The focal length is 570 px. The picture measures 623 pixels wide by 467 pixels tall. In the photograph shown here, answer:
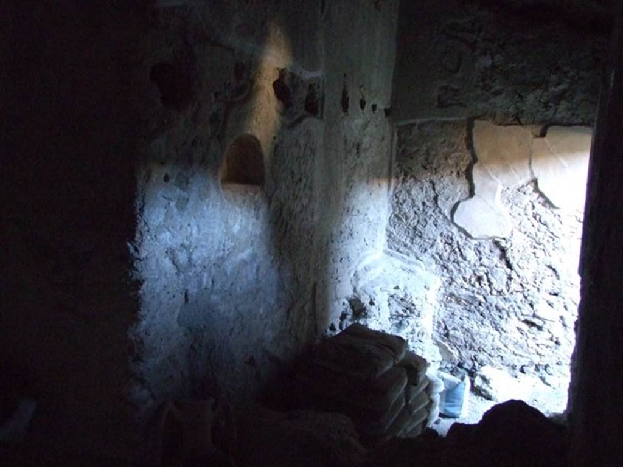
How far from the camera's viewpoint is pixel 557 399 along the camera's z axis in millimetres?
2951

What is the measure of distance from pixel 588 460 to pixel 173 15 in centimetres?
122

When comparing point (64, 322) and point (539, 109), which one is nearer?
point (64, 322)

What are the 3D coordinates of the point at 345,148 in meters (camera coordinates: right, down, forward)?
(0.15, -0.39, 2.58)

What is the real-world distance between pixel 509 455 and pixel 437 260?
7.05ft

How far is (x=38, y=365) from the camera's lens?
4.92 ft

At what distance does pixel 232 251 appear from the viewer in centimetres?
171

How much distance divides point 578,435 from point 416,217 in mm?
2232

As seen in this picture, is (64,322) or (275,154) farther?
(275,154)

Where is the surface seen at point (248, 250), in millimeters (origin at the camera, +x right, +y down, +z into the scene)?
(-201, 55, 1807)

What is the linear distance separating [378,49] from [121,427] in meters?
2.12

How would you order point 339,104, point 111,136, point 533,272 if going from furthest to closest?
1. point 533,272
2. point 339,104
3. point 111,136

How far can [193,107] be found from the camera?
1444 mm

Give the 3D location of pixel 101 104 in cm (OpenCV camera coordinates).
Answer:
(-48, -30, 130)

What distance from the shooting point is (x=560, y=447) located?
1.05m

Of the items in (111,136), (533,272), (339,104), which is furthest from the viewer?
(533,272)

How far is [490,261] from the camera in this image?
302 centimetres

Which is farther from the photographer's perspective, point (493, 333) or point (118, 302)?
point (493, 333)

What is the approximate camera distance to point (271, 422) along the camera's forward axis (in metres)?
1.54

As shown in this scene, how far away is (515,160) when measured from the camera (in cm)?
284

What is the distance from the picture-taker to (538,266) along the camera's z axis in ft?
9.55

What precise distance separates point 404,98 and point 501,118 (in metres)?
0.51

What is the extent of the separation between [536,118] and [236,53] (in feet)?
5.86
